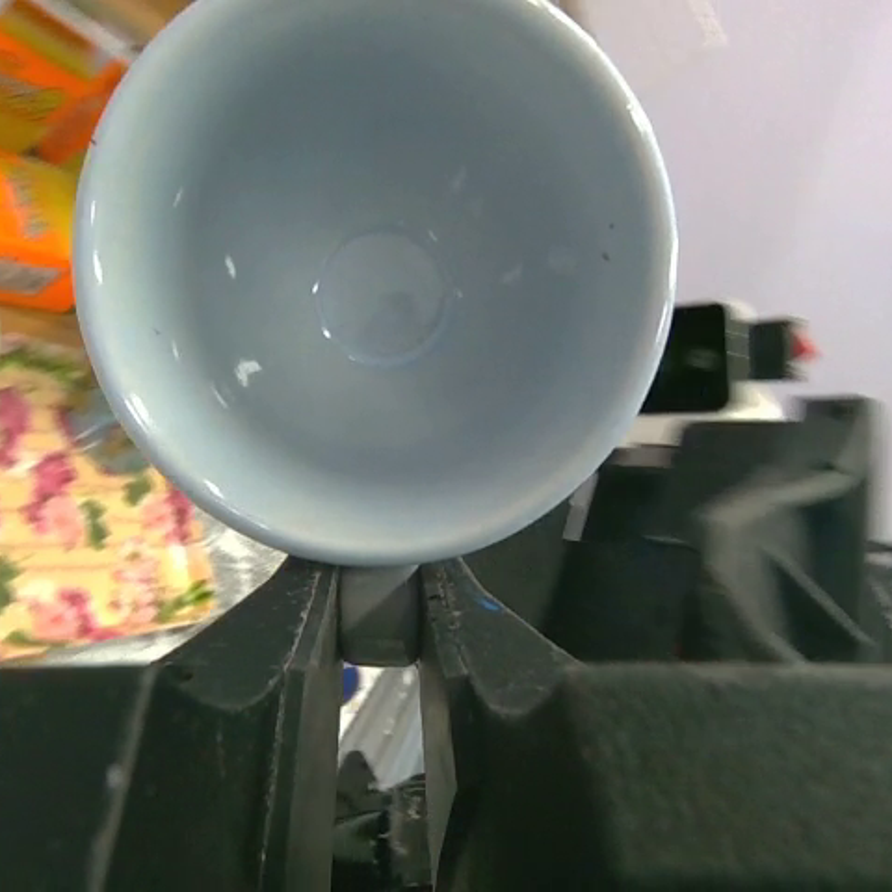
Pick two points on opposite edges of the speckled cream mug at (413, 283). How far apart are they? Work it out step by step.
Real span ≈ 8.5 cm
Endpoints: (77, 283), (673, 283)
Apparent span = 673 − 77 = 596 px
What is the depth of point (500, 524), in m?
0.11
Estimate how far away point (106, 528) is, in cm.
51.2
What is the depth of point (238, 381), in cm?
12.4
